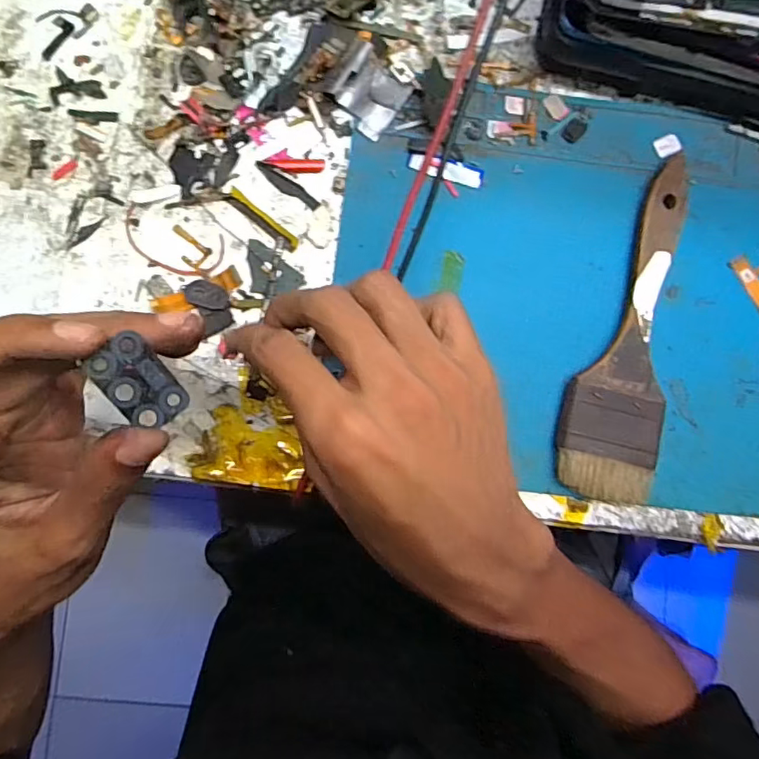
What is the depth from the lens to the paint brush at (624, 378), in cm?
26.1
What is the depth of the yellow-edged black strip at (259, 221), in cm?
26.2
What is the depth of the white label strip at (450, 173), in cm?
26.7
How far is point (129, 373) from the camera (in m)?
0.156
